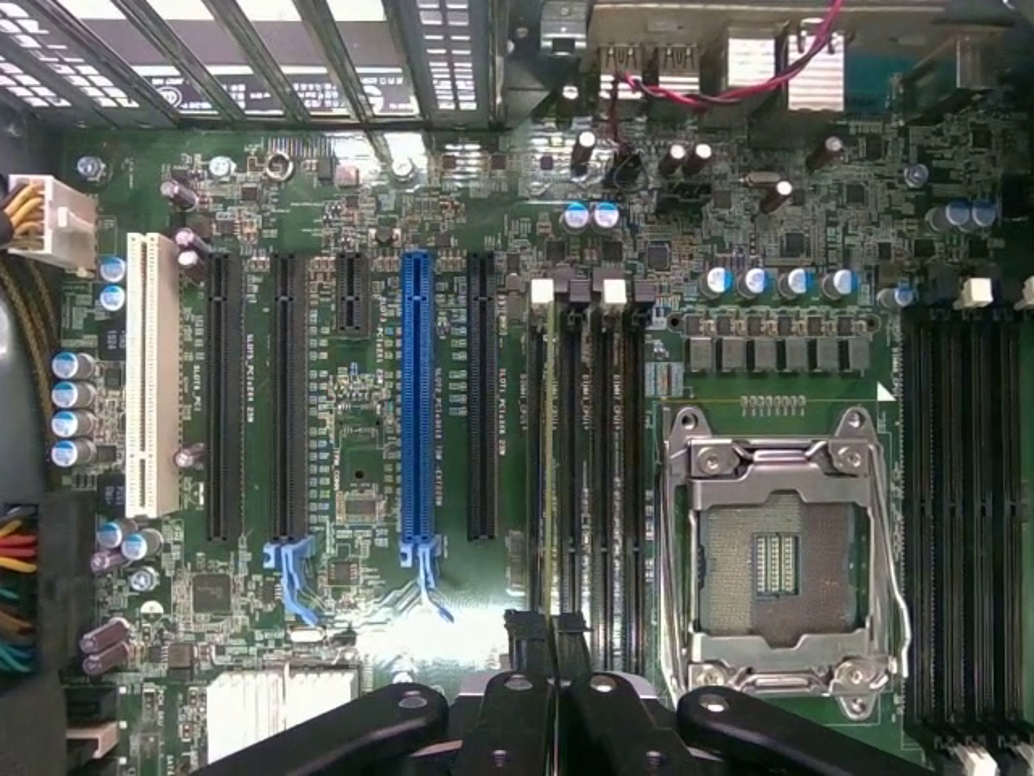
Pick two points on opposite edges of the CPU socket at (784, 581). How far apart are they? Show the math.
True size: about 8.4 cm
Endpoints: (783, 693), (786, 436)
Size in the image = sqrt((786 - 783)^2 + (693 - 436)^2) = 257 px
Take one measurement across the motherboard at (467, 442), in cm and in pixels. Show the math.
True size: about 27.4 cm
Endpoints: (55, 450), (903, 434)
Size in the image = sqrt((903 - 55)^2 + (450 - 434)^2) = 848 px
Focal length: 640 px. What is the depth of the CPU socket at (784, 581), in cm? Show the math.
Depth = focal length * true size / size in the image = 640 * 8.4 / 257 = 20.9 cm
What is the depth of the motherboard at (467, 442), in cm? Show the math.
Depth = focal length * true size / size in the image = 640 * 27.4 / 848 = 20.7 cm
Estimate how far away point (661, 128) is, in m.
0.21
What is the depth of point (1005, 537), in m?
0.21
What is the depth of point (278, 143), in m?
0.21
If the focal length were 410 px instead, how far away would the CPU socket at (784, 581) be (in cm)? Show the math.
Depth = focal length * true size / size in the image = 410 * 8.4 / 257 = 13.4 cm
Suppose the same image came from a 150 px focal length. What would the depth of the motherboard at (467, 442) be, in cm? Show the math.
Depth = focal length * true size / size in the image = 150 * 27.4 / 848 = 4.8 cm
